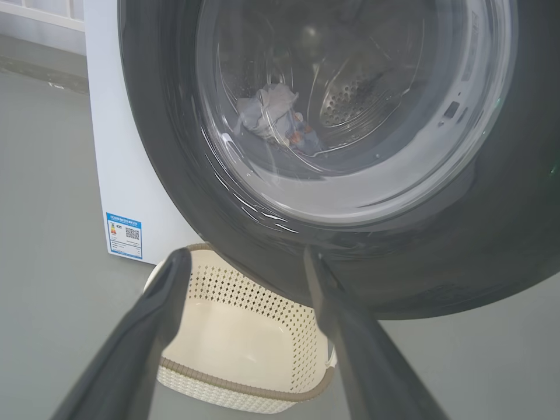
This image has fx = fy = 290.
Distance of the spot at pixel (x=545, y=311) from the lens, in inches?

~34.3 inches.

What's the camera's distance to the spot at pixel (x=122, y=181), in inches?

~17.3 inches.

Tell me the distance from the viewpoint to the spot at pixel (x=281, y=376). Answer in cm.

~49.8 centimetres.

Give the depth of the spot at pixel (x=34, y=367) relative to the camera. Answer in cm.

~38.0 centimetres.

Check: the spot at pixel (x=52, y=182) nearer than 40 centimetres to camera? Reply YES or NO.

NO.

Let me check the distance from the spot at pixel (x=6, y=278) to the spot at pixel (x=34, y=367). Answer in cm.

~18.2 centimetres.

